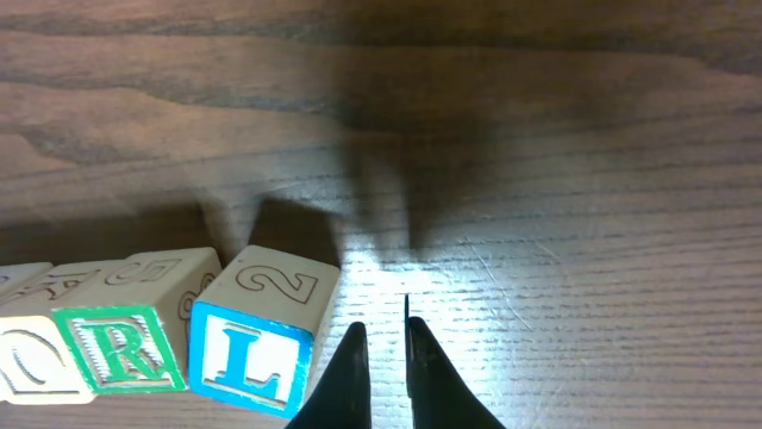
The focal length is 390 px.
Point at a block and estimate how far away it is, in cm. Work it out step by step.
Location: (260, 305)
Endpoints: (233, 403), (277, 252)
Span in pixels = √((277 − 233)² + (403 − 252)²) = 157 px
True span ≈ 4.1 cm
Depth = focal length × true span ÷ span in pixels = 390 × 4.1 ÷ 157 = 10.2 cm
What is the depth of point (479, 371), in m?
0.12
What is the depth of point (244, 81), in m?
0.10
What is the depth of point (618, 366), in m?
0.12
